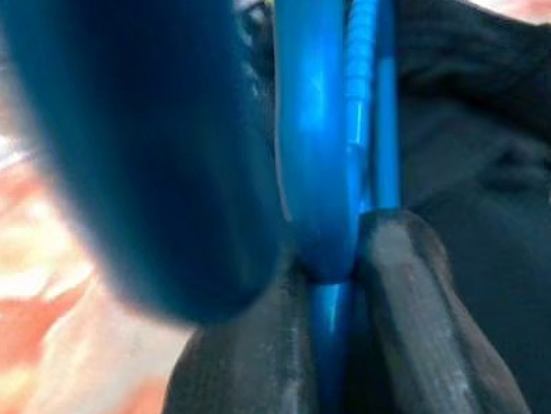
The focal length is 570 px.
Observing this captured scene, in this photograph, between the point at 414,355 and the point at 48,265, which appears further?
the point at 48,265

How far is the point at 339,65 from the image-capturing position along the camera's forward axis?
0.07 m

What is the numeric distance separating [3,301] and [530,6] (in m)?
0.58

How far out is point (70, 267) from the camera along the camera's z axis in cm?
28.4

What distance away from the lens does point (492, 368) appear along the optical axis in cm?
6.0

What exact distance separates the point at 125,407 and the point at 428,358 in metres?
0.17

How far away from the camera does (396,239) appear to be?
0.08 metres

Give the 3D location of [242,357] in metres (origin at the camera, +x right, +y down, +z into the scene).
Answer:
(-0.004, 0.017, 0.063)

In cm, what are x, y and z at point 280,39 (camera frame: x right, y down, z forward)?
(0.1, -2.0, 6.9)

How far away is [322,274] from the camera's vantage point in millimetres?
75

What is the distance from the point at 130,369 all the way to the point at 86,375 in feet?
0.06

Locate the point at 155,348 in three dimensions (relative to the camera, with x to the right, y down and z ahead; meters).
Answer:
(-0.049, 0.058, 0.231)

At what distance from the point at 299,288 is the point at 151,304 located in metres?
0.02

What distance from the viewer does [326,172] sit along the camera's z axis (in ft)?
0.23

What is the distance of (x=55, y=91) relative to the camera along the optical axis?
2.23 inches

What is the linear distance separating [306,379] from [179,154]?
2.9 cm

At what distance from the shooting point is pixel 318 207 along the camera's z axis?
2.79 inches

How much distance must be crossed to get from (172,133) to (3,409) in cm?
19.3

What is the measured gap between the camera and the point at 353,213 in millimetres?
76

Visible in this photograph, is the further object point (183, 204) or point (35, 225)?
point (35, 225)

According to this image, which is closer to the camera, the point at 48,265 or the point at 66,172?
the point at 66,172
